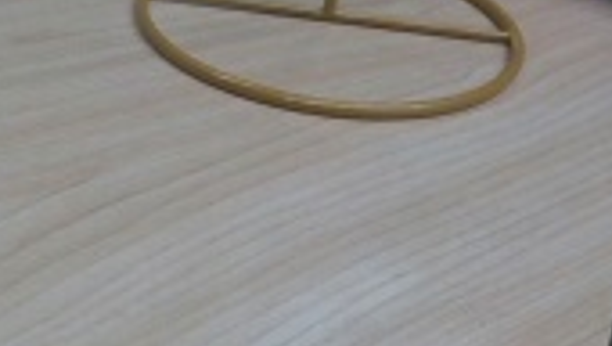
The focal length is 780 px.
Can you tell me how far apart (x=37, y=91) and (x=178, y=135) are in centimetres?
5.3

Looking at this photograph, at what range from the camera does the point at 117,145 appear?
23.9cm

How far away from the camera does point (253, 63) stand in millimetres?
296

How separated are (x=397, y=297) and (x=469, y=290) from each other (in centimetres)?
2.0

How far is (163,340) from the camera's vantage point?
0.177 m

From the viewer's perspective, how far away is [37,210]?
0.679 ft

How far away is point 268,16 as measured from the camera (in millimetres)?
334

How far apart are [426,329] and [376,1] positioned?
0.654 feet

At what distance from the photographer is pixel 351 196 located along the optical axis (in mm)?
236

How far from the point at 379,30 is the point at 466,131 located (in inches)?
3.06

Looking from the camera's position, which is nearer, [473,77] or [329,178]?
[329,178]

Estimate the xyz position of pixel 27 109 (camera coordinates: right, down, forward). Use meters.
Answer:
(-0.093, -0.021, 0.248)

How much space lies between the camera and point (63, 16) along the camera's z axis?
1.013 ft

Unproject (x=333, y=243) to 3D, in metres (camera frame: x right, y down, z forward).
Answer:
(0.006, 0.019, 0.217)

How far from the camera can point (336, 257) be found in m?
0.212

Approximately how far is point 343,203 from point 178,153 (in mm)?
53

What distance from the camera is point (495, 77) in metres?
0.314

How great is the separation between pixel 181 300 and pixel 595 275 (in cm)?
11.2

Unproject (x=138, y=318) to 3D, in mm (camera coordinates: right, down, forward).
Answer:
(-40, 35, 181)
